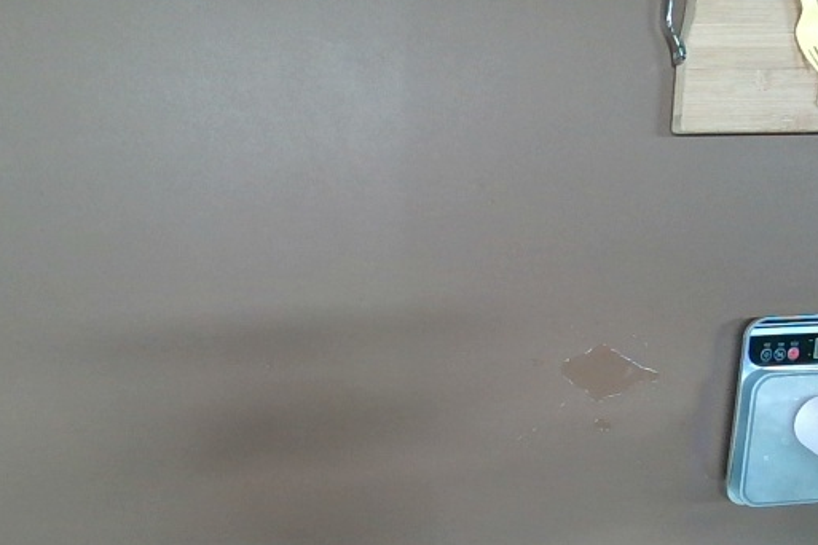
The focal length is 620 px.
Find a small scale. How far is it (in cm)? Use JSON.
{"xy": [806, 357], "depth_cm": 61.7}
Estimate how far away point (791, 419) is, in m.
0.618
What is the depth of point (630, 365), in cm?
62.4
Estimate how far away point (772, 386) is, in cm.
61.1
